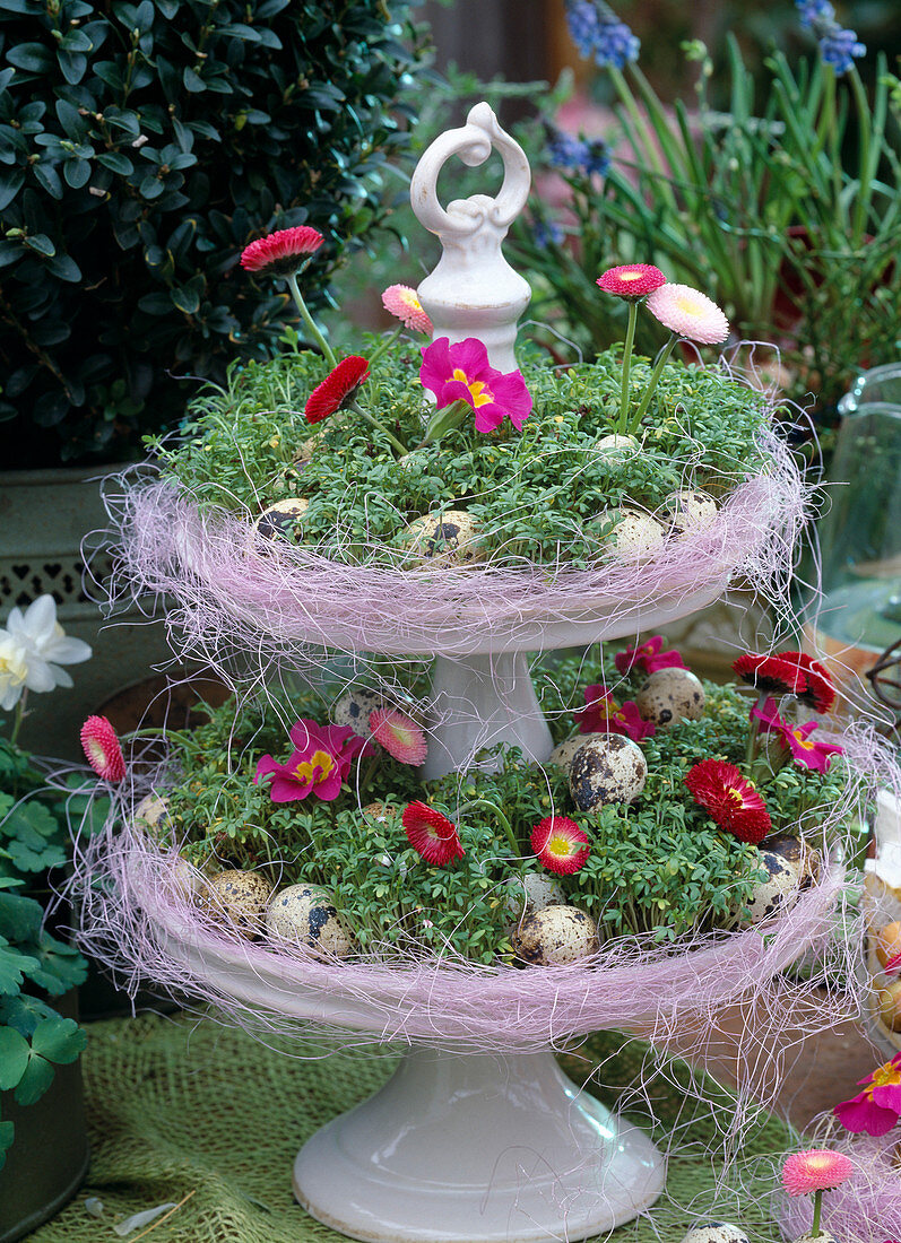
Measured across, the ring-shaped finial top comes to 4.1 cm.
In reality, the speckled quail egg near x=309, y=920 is 2.1 cm wide.
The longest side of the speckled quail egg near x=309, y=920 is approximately 3.3 cm.
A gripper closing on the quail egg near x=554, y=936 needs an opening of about 2.1 cm.
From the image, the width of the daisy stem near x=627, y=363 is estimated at 0.3 cm.
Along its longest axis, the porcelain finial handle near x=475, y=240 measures 9.5 cm.
